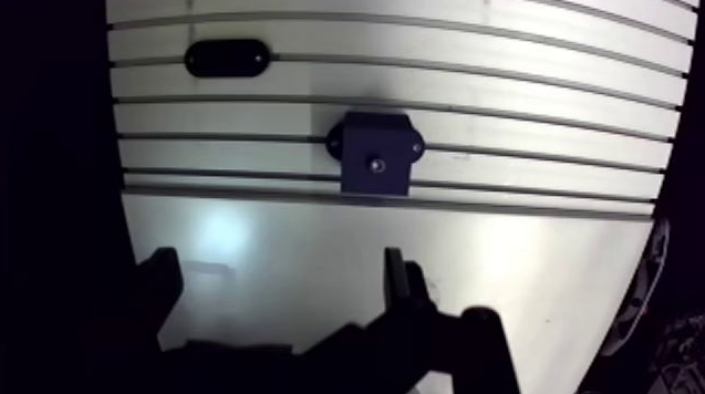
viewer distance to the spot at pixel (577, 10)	43.2 centimeters
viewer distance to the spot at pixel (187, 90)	48.7 centimeters
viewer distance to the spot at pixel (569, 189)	53.1 centimeters
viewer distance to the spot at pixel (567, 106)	48.2 centimeters
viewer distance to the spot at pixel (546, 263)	57.2 centimeters
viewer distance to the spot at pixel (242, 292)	60.3 centimeters
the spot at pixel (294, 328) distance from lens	62.9 centimeters
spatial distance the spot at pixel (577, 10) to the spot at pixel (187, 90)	49.2 centimeters
